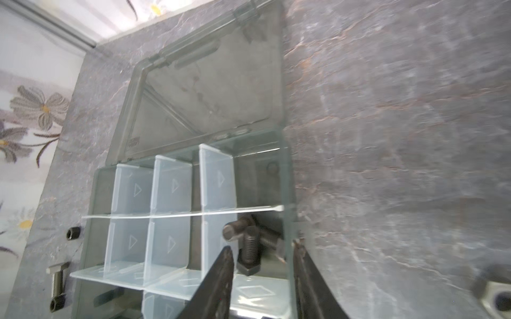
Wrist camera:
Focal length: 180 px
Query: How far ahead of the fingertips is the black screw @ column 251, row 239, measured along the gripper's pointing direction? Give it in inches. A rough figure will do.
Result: 2 inches ahead.
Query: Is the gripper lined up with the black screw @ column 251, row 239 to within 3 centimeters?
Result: No.
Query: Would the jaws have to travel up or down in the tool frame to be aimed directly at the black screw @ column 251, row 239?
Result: You'd move down.
